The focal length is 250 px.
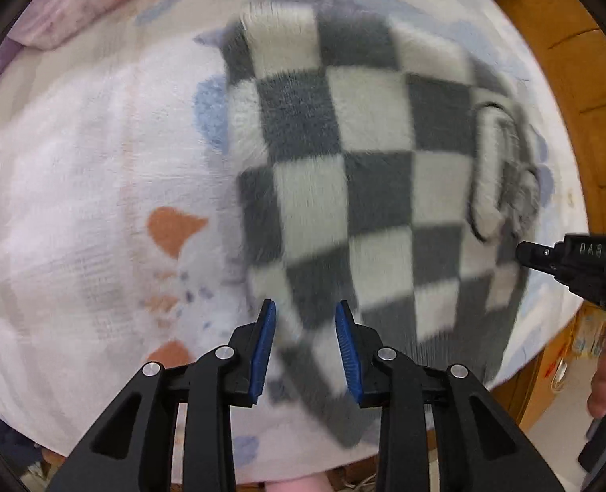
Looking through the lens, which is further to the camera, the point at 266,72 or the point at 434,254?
the point at 434,254

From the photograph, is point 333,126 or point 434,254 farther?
point 434,254

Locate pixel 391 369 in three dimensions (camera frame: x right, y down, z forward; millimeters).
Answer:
(28, 39, 66)

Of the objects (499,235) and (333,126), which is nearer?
(333,126)

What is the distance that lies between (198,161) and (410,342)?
200 millimetres

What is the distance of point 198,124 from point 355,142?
0.089m

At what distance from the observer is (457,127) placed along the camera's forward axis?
0.465ft

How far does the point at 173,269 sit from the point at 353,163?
120 mm

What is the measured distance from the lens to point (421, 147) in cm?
14.1

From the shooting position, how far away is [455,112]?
14.0 cm

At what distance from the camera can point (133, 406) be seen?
5.0 centimetres

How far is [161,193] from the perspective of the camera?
11.7 cm

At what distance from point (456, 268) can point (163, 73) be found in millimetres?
264

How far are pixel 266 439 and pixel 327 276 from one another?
0.157 m

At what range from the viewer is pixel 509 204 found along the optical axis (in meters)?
0.162

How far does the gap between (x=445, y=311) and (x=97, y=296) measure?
268 mm

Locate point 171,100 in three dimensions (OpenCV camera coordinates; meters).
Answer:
(-0.077, -0.086, 0.111)

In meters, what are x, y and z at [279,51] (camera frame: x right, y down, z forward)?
(-0.014, -0.116, 0.111)

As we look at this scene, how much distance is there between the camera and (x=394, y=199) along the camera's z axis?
14.8cm

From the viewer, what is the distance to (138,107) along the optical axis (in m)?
0.113

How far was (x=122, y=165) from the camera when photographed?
11.5cm
